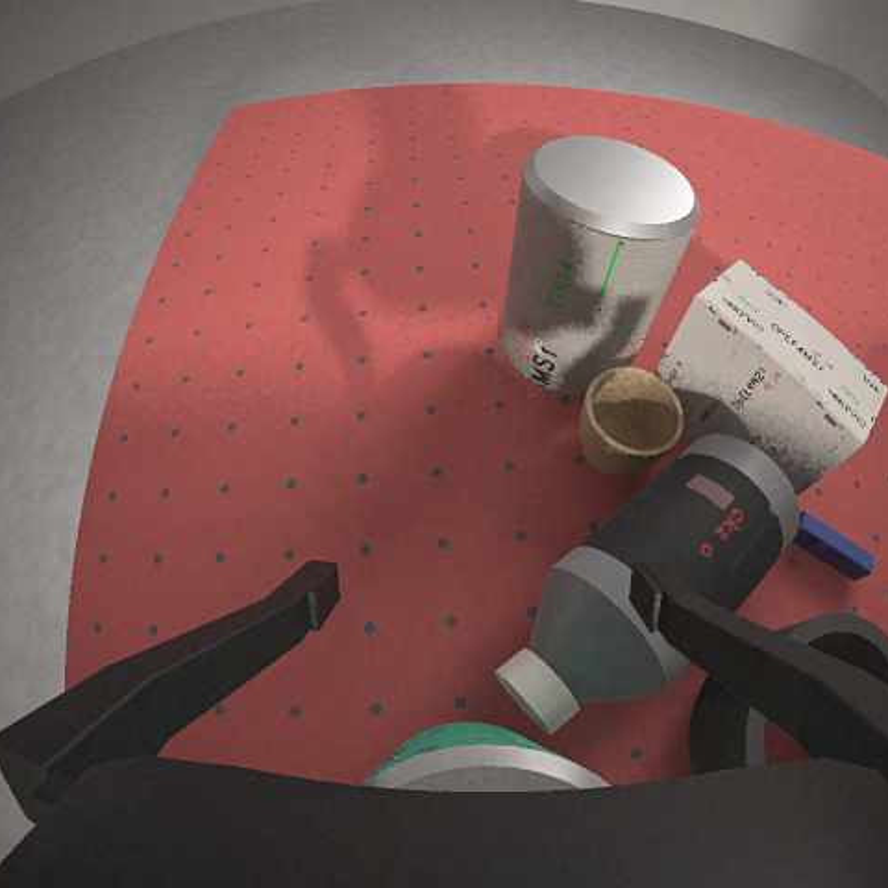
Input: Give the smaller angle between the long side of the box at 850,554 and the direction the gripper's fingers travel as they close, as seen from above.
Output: 31°
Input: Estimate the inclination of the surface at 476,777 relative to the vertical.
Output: 90°
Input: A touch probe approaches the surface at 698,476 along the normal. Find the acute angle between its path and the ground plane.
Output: 52°
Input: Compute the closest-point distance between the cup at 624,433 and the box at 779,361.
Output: 1.1 cm
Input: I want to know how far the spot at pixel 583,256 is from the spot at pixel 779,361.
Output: 8.8 cm
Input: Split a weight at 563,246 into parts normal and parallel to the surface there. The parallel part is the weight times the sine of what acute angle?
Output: 90°
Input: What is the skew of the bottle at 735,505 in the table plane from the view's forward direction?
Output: 54°
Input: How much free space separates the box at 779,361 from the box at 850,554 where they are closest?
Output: 1.1 cm
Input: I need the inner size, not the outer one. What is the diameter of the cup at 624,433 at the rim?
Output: 4.0 cm
